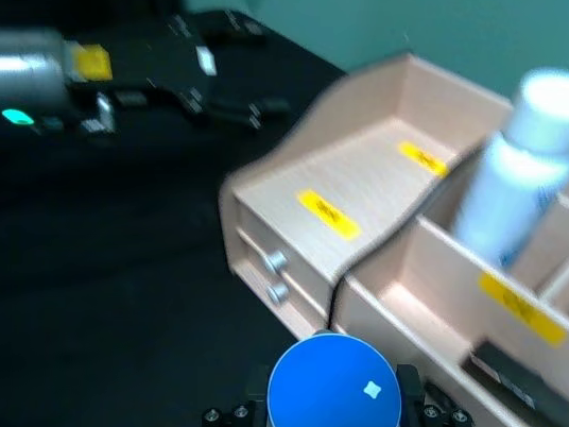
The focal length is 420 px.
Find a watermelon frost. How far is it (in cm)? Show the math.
Pixel: (333, 397)
Opposite edges: (266, 403), (401, 403)
Size in pixels = 401 − 266 = 135 px
Real size ≈ 4.8 cm
Depth = focal length × real size / size in pixels = 420 × 4.8 / 135 = 14.9 cm
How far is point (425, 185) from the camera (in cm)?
30.8
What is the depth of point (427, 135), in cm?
35.3
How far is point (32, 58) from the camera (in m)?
0.26
